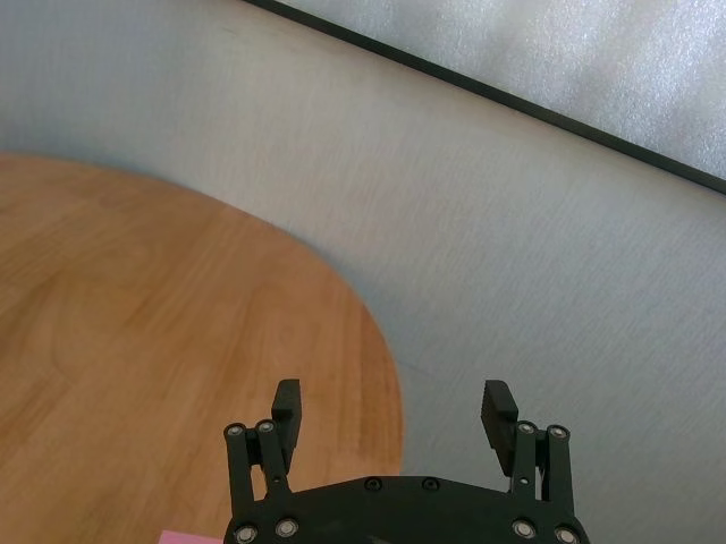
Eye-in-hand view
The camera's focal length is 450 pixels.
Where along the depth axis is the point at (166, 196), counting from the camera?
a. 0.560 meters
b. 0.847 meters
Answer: a.
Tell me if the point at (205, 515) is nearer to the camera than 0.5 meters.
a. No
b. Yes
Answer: b.
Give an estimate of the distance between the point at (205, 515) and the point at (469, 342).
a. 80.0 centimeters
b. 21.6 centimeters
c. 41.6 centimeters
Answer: c.
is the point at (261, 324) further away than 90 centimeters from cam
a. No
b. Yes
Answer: a.
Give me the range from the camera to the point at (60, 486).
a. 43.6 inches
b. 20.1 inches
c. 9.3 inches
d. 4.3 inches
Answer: c.
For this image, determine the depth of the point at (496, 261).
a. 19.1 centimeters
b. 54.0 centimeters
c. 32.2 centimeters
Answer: b.
